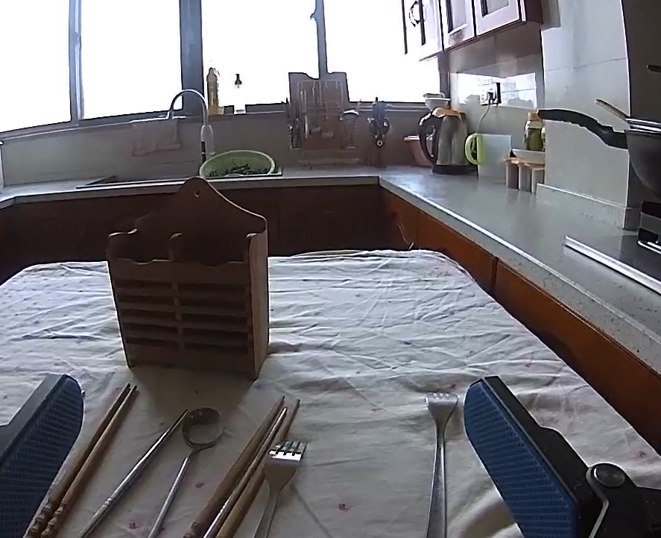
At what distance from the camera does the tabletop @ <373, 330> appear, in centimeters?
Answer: Around 53.4 cm.
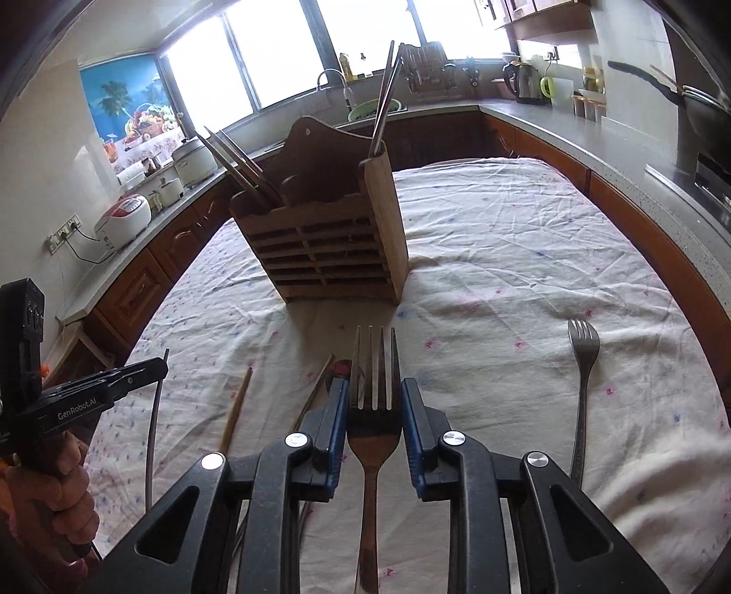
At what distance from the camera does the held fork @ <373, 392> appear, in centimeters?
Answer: Around 11.5 cm.
